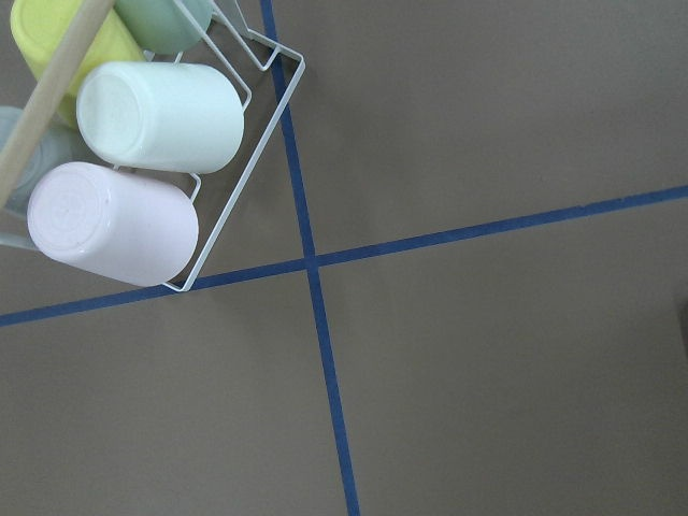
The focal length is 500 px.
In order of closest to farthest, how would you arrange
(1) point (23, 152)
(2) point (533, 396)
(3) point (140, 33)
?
(1) point (23, 152), (3) point (140, 33), (2) point (533, 396)

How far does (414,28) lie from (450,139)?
10.5cm

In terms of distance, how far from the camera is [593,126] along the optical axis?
427 millimetres

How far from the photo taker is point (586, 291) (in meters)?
0.418

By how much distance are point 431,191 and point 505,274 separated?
0.309ft

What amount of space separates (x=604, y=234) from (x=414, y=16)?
251 mm

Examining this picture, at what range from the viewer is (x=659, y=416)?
0.407m

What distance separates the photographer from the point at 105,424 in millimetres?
436

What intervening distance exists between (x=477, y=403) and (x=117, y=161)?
1.071 ft

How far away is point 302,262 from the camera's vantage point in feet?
1.427

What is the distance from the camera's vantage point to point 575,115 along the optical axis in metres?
0.428

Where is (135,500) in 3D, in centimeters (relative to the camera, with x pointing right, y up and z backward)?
(-18.0, -20.7, -43.0)

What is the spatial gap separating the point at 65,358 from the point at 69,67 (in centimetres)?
27.2

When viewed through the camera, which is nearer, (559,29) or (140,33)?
(140,33)

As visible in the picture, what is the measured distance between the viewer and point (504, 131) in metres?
0.431

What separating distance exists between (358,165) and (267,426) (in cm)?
23.9

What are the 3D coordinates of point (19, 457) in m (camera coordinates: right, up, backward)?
(-0.287, -0.174, -0.439)

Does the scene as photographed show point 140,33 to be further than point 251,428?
No

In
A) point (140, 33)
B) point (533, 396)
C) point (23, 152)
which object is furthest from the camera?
point (533, 396)

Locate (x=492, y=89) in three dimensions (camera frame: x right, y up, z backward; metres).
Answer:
(0.129, 0.149, -0.434)

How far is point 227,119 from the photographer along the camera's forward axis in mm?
336

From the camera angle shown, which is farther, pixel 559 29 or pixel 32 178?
pixel 559 29

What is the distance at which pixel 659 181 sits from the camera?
1.378 feet
